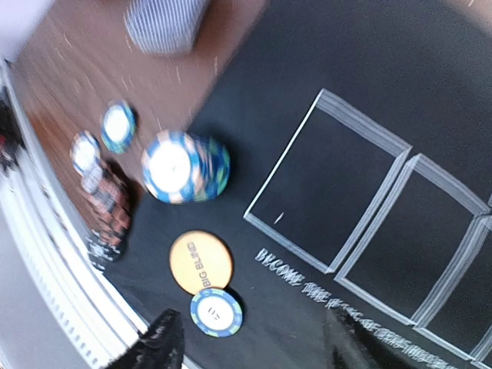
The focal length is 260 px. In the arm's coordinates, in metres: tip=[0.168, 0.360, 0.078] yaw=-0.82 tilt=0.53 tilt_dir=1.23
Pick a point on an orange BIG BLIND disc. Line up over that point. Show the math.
Orange BIG BLIND disc: at (201, 260)
Where the gripper would land: (284, 270)
Error right in the picture ~ -0.060 m
Error up in the picture ~ 0.005 m
Picture right, in the arm's axes = (cos(yaw), sin(yaw)) = (cos(-0.82), sin(-0.82)) = (0.682, -0.731)
Picture up, in the arm's axes = (-sin(yaw), cos(yaw)) = (0.731, 0.682)
Move = error right * picture right + error up * picture up = -0.060 * (0.682, -0.731) + 0.005 * (0.731, 0.682) = (-0.037, 0.047) m
Target = tip + move = (0.168, 0.360) + (-0.037, 0.047) = (0.131, 0.407) m
Distance to move = sqrt((-0.037)**2 + 0.047**2) = 0.060 m
Lined up to begin with (within 0.02 m)? 0.060 >= 0.02, so no
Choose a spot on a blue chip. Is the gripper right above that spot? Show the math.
Blue chip: at (216, 311)
Where the gripper would land: (284, 270)
Error right in the picture ~ -0.048 m
Error up in the picture ~ -0.033 m
Picture right, in the arm's axes = (cos(yaw), sin(yaw)) = (cos(-0.82), sin(-0.82)) = (0.682, -0.731)
Picture up, in the arm's axes = (-sin(yaw), cos(yaw)) = (0.731, 0.682)
Move = error right * picture right + error up * picture up = -0.048 * (0.682, -0.731) + (-0.033) * (0.731, 0.682) = (-0.057, 0.013) m
Target = tip + move = (0.168, 0.360) + (-0.057, 0.013) = (0.111, 0.373) m
Distance to move = sqrt((-0.057)**2 + 0.013**2) = 0.058 m
Lined up (within 0.02 m)? 0.058 >= 0.02, so no
